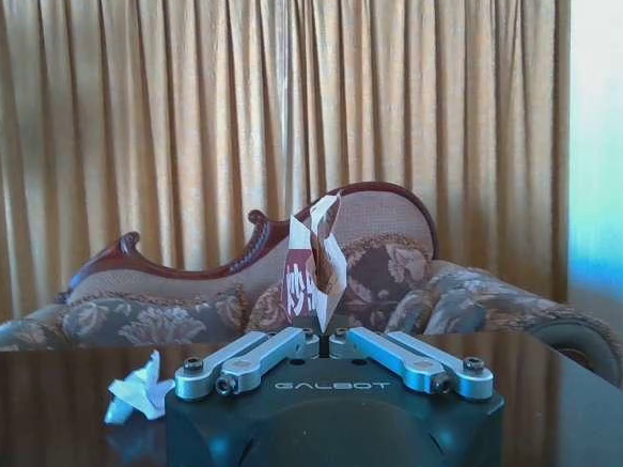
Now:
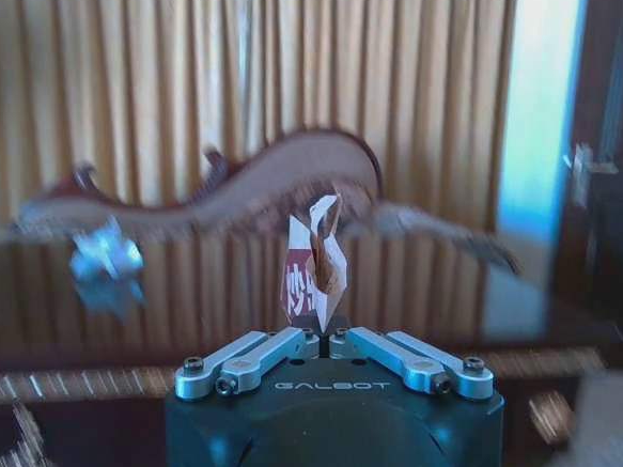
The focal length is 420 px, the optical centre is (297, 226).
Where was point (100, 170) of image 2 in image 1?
[145, 237]
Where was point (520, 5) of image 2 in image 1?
[575, 44]
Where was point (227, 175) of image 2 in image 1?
[270, 236]
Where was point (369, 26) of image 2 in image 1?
[410, 76]
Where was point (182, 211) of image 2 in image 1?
[226, 276]
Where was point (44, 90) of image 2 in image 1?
[93, 158]
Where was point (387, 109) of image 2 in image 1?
[434, 158]
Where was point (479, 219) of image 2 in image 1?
[544, 271]
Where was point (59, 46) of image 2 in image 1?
[107, 117]
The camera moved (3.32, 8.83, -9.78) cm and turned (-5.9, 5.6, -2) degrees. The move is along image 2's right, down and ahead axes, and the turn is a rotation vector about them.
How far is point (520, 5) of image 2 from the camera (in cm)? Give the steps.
Match in image 1: (575, 44)
Lens distortion: small
Without the rotation = (575, 44) rotated by (5.9, -5.6, 2) degrees = (538, 12)
Disparity in x = 538 - 520 = 18 px
Pixels from centre = 538 - 297 = 241 px
Depth = (focal length × move right - pixels from centre × move ahead) / disparity = (420 × 3.32 - 241 × (-9.78)) / 18 = (1394.4 - (-2356.98)) / 18 = 3751.38 / 18 = 208.4 cm
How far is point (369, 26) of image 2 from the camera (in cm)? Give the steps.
Match in image 1: (410, 76)
Lens distortion: small
Without the rotation = (410, 76) rotated by (5.9, -5.6, 2) degrees = (377, 33)
Disparity in x = 377 - 369 = 8 px, too small to triangulate
Depth by eye ≈ 245.2 cm
